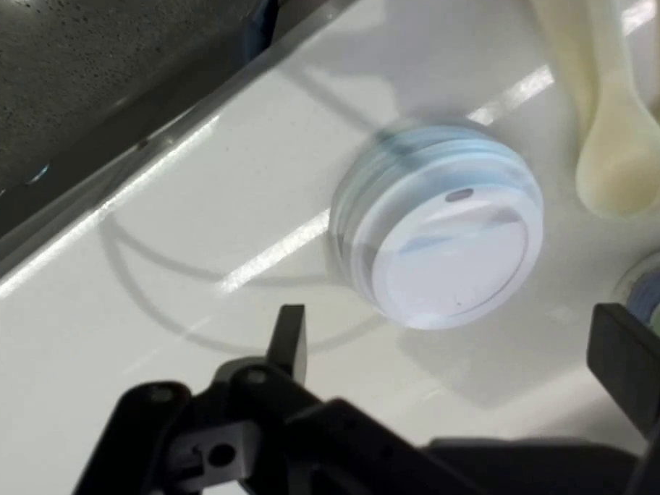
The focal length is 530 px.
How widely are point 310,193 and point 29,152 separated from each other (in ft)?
3.58

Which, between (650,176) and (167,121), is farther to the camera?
(167,121)

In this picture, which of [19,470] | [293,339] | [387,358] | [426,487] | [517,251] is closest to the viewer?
[426,487]

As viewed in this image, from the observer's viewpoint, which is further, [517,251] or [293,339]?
[517,251]

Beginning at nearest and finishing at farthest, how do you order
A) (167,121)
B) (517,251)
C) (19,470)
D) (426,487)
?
(426,487) → (517,251) → (167,121) → (19,470)

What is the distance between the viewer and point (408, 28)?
7.49 inches

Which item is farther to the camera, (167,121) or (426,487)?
(167,121)

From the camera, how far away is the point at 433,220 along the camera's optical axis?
8.29 inches

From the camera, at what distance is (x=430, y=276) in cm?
22.3

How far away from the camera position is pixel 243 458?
117 millimetres

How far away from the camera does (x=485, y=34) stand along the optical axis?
19.2 cm

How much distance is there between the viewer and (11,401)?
28.7 cm

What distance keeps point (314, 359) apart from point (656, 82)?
20.0cm

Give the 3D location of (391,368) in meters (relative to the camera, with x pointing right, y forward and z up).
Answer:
(0.034, 0.289, -0.067)

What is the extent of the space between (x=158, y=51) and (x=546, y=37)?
0.97 m

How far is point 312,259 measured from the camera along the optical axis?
24.5 centimetres

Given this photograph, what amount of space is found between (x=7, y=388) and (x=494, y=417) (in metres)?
0.27

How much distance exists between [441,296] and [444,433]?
133 millimetres

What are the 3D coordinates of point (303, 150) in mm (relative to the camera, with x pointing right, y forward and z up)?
(-11, 216, 39)

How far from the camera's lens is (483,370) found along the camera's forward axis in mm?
294

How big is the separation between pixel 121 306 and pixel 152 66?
89.8 centimetres

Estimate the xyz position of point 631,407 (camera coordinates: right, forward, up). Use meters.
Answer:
(0.078, 0.134, -0.041)

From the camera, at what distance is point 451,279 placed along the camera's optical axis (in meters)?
0.23
